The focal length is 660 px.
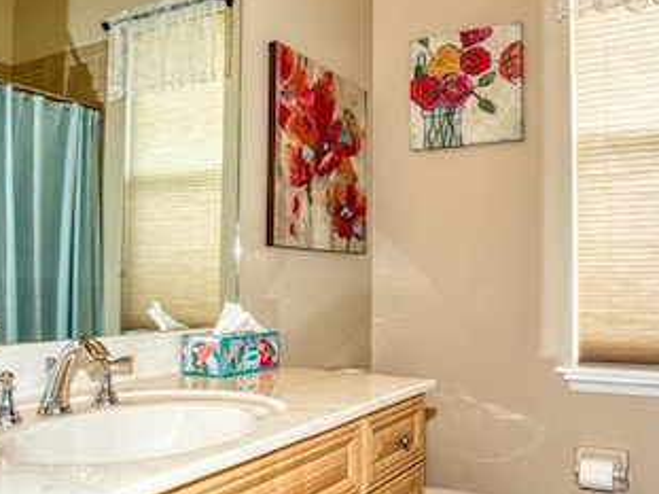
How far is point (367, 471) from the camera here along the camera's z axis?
129 centimetres

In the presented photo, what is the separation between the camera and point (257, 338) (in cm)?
163

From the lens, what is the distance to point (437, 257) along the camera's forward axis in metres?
2.42

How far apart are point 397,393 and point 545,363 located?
3.32ft

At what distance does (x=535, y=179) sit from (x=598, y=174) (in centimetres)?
20

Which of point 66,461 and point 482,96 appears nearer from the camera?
point 66,461

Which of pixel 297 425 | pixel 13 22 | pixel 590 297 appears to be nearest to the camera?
pixel 297 425

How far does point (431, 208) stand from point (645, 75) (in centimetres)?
83

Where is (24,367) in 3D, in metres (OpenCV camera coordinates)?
(-0.58, 0.23, 1.26)

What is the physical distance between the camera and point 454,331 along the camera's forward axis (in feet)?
7.81

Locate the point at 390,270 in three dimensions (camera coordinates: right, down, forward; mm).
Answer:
(238, 92, 2510)

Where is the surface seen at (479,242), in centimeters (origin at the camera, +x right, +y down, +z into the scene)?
(54, -1, 234)

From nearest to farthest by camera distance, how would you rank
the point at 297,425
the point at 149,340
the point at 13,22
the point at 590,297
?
1. the point at 297,425
2. the point at 13,22
3. the point at 149,340
4. the point at 590,297

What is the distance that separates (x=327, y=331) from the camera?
223 cm

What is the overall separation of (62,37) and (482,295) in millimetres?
1576

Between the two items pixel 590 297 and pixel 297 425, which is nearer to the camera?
pixel 297 425

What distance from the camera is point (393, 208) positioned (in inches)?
99.1

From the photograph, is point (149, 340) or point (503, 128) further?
point (503, 128)

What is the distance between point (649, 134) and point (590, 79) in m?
0.27

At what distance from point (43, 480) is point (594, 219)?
6.18ft

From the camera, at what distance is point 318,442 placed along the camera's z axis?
1.14 m

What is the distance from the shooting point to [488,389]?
231 cm

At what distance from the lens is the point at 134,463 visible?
2.74 feet
